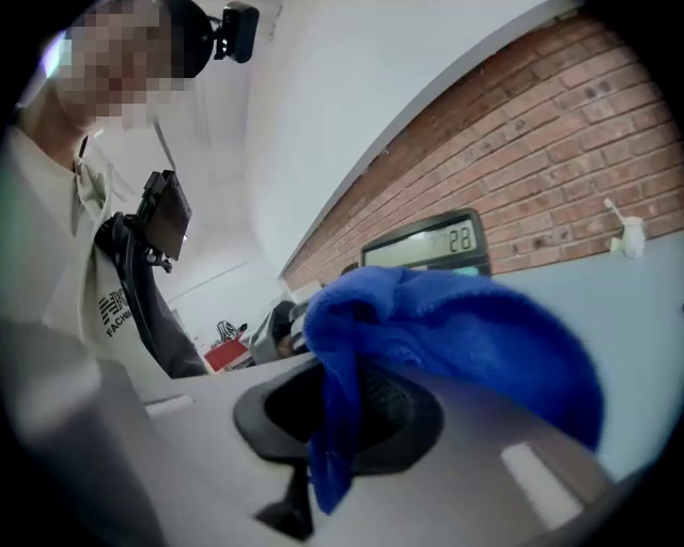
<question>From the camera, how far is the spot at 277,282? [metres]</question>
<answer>3.64 metres</answer>
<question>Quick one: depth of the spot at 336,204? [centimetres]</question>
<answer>108 centimetres</answer>
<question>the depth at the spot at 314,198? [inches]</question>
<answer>40 inches</answer>
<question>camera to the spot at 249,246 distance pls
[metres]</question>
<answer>3.53 metres</answer>
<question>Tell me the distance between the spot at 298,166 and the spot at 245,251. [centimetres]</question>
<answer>320 centimetres</answer>
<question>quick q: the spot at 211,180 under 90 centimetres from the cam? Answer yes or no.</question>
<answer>no</answer>
